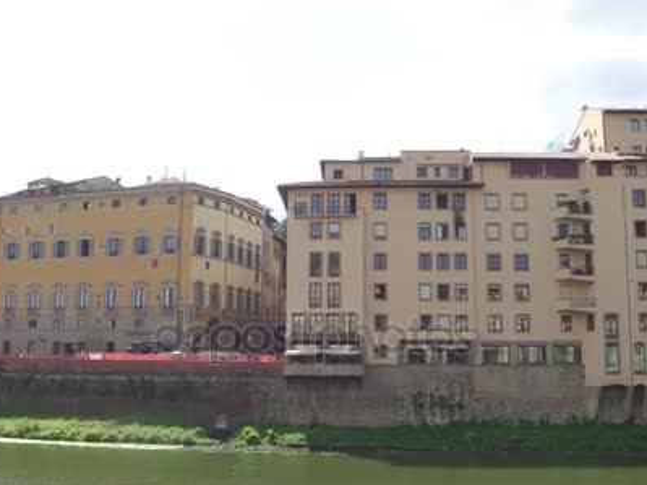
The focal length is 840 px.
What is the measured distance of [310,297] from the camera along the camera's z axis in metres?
53.1

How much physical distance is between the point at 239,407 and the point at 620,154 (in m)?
29.3

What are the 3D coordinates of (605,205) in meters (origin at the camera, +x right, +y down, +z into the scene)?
(17.88, -2.36, 53.37)

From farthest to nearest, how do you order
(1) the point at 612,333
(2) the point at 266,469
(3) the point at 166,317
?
(3) the point at 166,317
(1) the point at 612,333
(2) the point at 266,469

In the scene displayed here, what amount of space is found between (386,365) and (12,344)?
33.3 metres

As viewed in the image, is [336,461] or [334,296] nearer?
[336,461]

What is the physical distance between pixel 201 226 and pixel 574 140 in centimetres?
2927

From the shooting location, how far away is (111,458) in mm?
43994

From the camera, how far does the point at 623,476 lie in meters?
41.5

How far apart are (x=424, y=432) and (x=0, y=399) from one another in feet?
89.6

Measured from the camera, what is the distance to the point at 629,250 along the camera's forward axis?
53067 millimetres

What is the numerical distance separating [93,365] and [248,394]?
1039cm

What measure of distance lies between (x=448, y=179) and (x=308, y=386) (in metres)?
16.2

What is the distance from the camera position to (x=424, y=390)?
51.3 m

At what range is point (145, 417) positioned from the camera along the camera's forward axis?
51336mm

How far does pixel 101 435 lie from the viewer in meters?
49.2

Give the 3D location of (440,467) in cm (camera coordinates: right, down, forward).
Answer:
(596, 1152, 4302)

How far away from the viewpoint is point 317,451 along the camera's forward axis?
155 ft

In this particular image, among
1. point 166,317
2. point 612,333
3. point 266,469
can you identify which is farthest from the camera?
point 166,317

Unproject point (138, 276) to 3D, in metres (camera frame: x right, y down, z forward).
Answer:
(-14.33, 2.64, 64.85)

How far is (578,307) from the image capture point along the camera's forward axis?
2064 inches

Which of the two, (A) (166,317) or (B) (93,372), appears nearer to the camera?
(B) (93,372)

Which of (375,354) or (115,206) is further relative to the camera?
(115,206)
